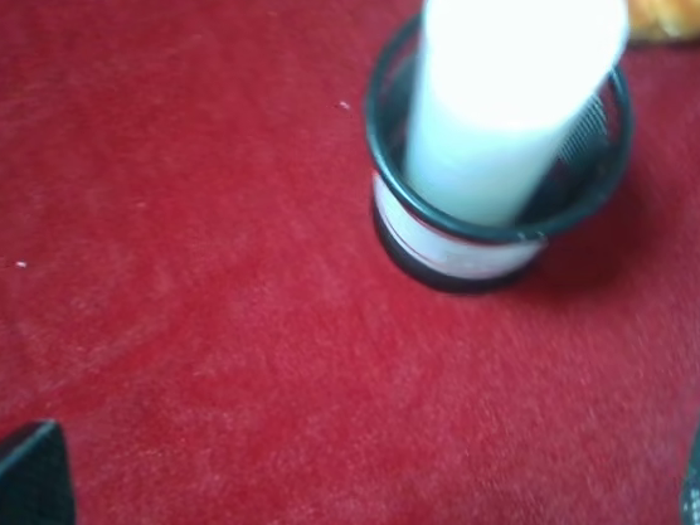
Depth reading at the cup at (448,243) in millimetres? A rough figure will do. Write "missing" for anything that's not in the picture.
about 267 millimetres

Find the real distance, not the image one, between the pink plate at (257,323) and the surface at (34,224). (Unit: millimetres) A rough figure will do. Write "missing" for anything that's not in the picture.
missing

